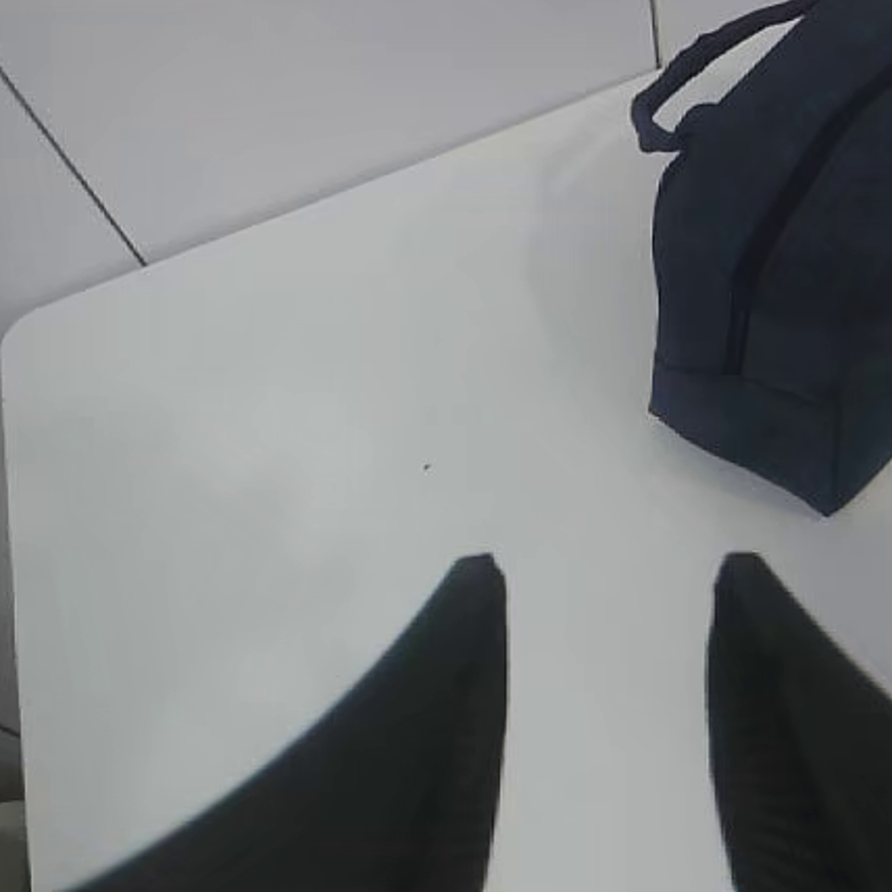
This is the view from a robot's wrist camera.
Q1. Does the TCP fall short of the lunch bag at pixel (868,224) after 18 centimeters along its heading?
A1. Yes

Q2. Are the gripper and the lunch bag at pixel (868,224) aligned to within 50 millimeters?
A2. No

